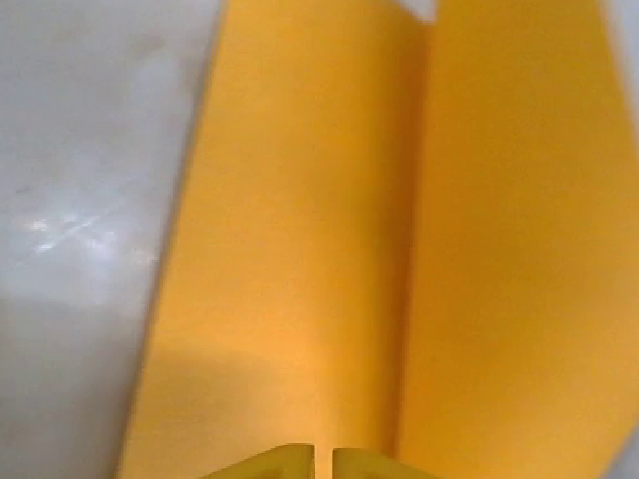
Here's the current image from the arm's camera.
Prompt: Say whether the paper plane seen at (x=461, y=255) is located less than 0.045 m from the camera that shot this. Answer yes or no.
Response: No.

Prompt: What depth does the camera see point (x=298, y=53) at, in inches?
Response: Approximately 4.0 in.

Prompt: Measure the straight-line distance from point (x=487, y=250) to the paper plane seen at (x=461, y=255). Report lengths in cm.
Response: Approximately 0.6 cm.

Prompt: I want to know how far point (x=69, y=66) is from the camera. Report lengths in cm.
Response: Approximately 7.9 cm.

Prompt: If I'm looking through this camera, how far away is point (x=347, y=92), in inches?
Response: Approximately 4.3 in.

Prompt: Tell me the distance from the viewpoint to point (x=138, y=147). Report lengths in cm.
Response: Approximately 8.7 cm.

